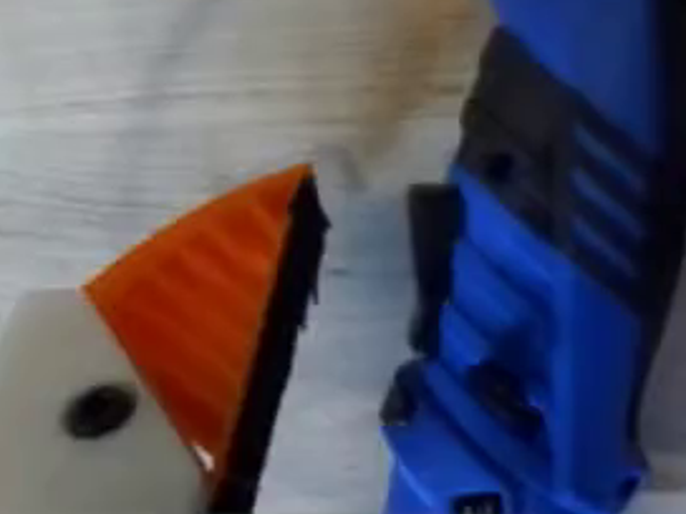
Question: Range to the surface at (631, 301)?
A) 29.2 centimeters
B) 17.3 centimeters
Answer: B

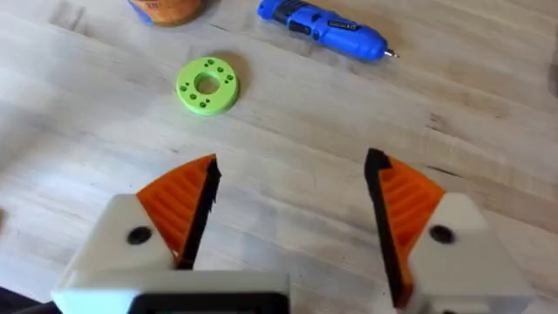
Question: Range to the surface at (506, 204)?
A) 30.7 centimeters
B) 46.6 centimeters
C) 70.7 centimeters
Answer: B

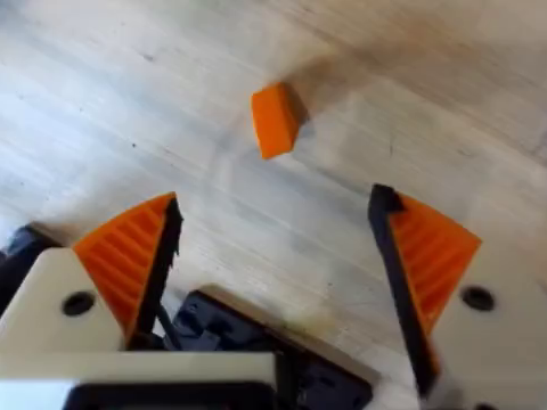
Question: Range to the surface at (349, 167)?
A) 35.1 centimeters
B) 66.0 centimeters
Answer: A

